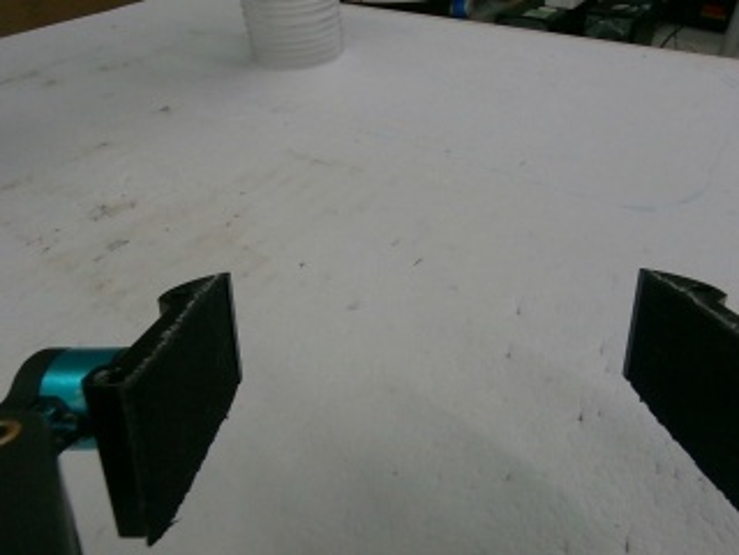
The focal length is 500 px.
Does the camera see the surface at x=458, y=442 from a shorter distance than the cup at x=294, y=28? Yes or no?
yes
